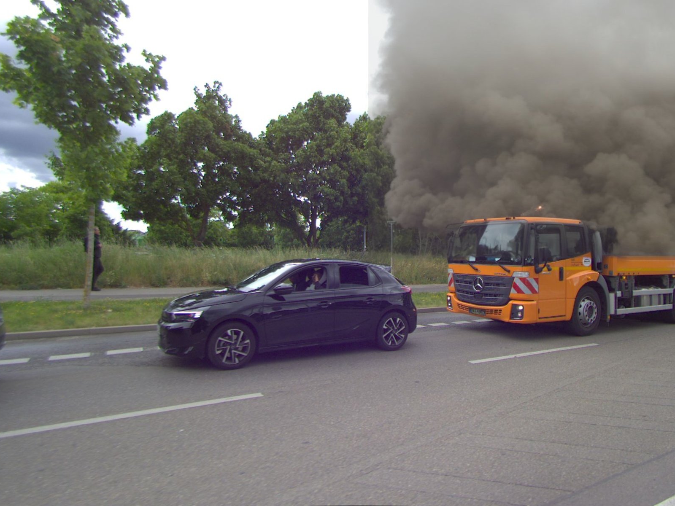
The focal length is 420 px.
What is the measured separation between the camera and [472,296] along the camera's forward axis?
843cm

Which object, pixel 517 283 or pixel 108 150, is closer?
pixel 517 283

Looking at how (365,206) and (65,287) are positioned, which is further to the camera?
(365,206)

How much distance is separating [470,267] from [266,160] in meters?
14.5

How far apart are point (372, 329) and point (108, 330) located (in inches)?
195

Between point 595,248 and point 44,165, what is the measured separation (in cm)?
1687

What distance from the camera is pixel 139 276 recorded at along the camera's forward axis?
1455 cm

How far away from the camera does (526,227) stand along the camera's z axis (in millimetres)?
8974

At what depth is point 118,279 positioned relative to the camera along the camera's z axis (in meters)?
13.9

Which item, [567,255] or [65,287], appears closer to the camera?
[567,255]

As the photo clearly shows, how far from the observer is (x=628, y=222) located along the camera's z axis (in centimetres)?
887

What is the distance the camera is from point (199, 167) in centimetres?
1861

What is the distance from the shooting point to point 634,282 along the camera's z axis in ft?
30.1

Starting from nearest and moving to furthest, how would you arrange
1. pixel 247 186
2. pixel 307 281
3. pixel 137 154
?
pixel 307 281 → pixel 137 154 → pixel 247 186

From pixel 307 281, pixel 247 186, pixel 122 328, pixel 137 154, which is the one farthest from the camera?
pixel 247 186

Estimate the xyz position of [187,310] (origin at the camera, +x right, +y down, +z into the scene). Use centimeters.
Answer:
(-191, 71, 544)

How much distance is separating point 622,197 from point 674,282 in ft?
10.4

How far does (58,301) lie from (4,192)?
265ft

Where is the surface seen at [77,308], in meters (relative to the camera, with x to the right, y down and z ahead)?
(-5.47, 1.12, 9.13)

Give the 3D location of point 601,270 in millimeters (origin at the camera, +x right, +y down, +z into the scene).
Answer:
(5641, 355, 8530)

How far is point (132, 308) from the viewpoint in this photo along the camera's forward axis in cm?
941

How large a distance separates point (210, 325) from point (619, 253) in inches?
338

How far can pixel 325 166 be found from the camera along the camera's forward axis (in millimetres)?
20326
